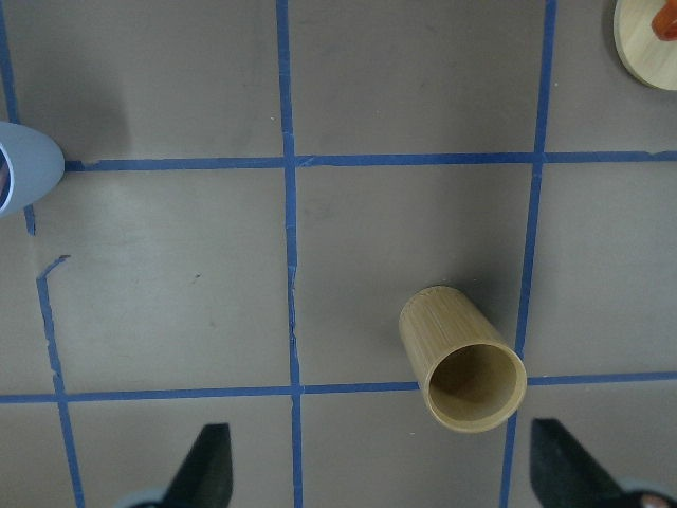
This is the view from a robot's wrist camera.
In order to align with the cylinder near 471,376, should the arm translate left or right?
Right
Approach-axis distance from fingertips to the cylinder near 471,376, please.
Around 11.1 inches
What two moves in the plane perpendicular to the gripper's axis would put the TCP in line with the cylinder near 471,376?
4.2 inches to the right, 3.4 inches down
